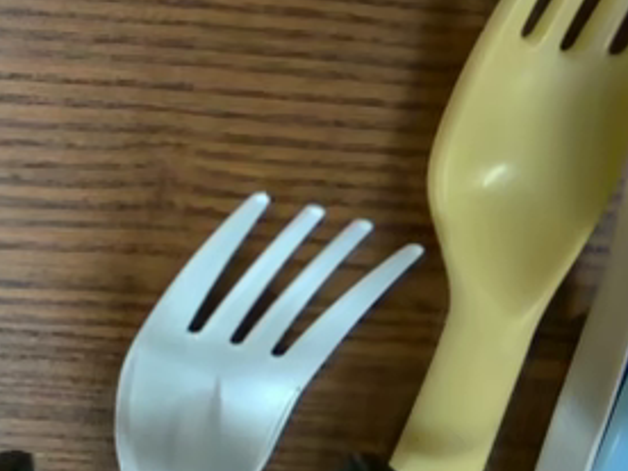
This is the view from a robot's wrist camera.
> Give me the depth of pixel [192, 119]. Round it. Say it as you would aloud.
Ten centimetres.
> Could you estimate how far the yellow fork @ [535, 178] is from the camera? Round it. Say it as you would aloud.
Ten centimetres.
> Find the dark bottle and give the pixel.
Not in view.
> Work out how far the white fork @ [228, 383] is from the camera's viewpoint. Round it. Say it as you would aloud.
Eleven centimetres.
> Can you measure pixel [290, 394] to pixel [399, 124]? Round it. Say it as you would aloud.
Four centimetres.
